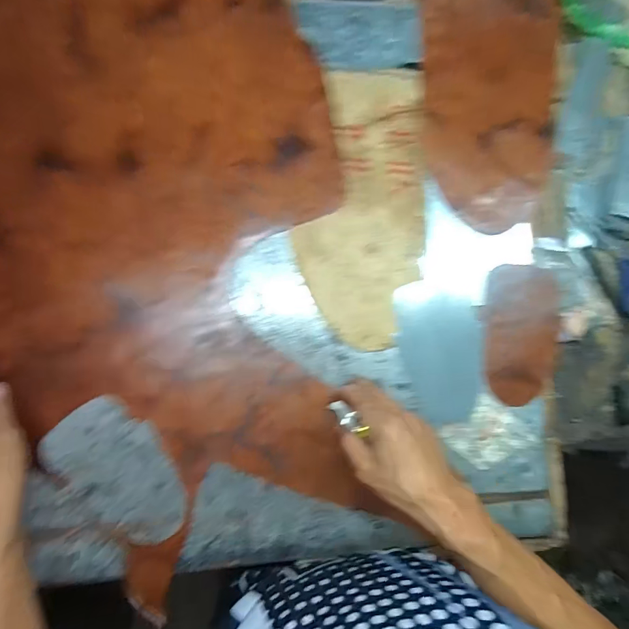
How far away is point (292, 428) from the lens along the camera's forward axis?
0.460 meters

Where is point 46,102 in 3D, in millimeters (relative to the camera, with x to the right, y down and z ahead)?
(-282, -219, 486)

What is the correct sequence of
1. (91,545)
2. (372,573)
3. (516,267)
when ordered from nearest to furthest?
(372,573) < (91,545) < (516,267)

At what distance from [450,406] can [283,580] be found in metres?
0.260

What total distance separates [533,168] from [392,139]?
0.171 m

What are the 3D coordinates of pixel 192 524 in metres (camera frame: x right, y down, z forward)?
(-0.134, 0.233, 0.437)

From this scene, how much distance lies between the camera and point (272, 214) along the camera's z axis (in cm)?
48.8

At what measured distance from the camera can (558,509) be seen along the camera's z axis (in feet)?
1.499

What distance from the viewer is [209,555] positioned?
431mm

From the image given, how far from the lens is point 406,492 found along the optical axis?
1.102ft

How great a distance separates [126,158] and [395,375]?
1.238 feet

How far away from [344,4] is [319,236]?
263mm

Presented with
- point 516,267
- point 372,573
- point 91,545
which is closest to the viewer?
point 372,573

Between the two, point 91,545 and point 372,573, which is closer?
point 372,573

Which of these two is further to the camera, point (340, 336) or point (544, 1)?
point (544, 1)

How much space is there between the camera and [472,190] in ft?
1.659

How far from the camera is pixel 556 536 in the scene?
1.503ft

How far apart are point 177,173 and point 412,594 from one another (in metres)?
0.470

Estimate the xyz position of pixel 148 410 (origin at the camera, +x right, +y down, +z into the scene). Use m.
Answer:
(-0.179, 0.107, 0.448)

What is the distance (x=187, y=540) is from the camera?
1.422 ft

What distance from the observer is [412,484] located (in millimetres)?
336

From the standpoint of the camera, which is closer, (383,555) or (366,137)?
(383,555)

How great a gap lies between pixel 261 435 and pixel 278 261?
19.6cm
